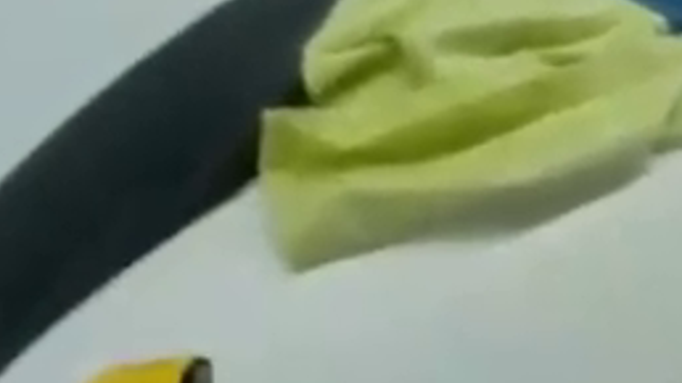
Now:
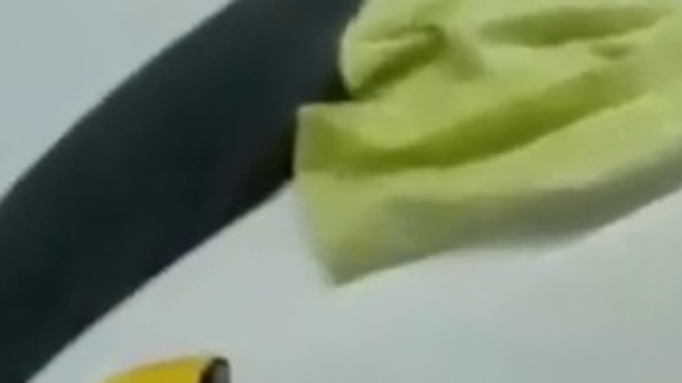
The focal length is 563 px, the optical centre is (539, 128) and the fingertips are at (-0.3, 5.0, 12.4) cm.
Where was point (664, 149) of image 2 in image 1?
[607, 149]
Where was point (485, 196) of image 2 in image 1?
[437, 193]
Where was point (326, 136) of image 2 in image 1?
[289, 138]
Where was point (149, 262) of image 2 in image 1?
[122, 256]
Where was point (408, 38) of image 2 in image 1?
[367, 48]
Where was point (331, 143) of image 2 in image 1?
[293, 145]
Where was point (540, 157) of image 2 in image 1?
[490, 156]
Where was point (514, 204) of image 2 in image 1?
[465, 200]
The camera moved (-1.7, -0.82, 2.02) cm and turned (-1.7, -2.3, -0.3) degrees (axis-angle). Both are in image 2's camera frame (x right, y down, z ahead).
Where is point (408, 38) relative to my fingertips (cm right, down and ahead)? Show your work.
Same point in image 1: (367, 48)
Lens distortion: too large to triangulate
Estimated depth ≈ 32.2 cm
Right of the camera ≈ -7.7 cm
Down from the camera ≈ -5.3 cm
Offset = (right, down, depth) − fingertips = (-7.7, -5.3, 32.2) − (-0.3, 5.0, 12.4) = (-7.4, -10.3, 19.8) cm
Between the fingers? no
